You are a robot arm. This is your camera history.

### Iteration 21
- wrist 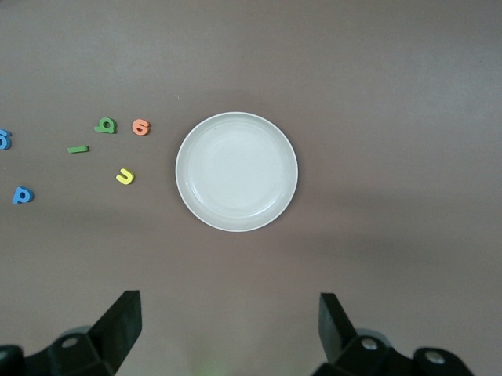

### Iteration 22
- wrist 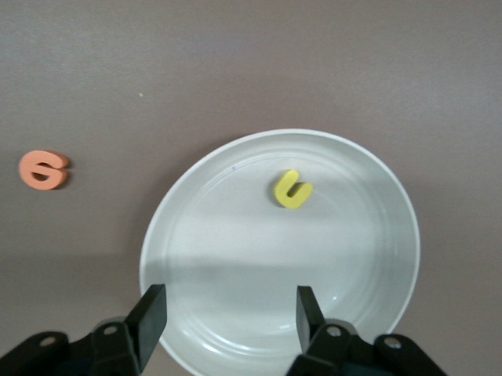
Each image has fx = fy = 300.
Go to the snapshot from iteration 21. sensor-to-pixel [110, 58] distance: 0.476 metres
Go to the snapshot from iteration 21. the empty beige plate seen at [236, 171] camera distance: 0.516 metres
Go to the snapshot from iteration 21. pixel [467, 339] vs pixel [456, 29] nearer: pixel [456, 29]
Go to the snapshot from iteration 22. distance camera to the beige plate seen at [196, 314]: 0.227 metres
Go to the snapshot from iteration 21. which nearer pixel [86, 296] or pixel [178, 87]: pixel [178, 87]
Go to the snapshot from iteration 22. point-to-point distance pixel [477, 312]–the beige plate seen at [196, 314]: 0.249 metres
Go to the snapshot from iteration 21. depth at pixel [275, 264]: 0.558 metres
